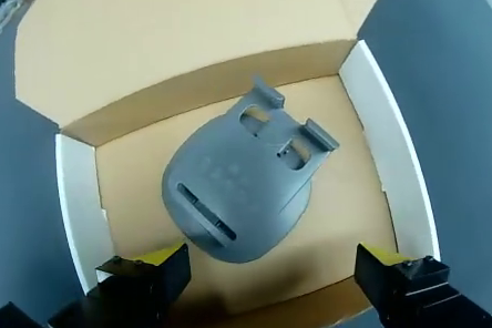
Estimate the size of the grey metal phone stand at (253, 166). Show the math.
Physical span: about 10.3 cm
Edges: (192, 242), (292, 119)
Span in the image = sqrt((292 - 192)^2 + (242 - 119)^2) = 159 px
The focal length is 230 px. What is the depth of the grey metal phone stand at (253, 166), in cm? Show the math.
Distance from the camera = focal length * physical span / span in the image = 230 * 10.3 / 159 = 14.9 cm
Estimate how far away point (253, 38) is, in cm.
11.4
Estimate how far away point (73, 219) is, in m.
0.13
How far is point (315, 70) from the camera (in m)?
0.16
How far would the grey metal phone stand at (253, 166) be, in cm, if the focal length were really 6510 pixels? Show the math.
Distance from the camera = focal length * physical span / span in the image = 6510 * 10.3 / 159 = 421.7 cm
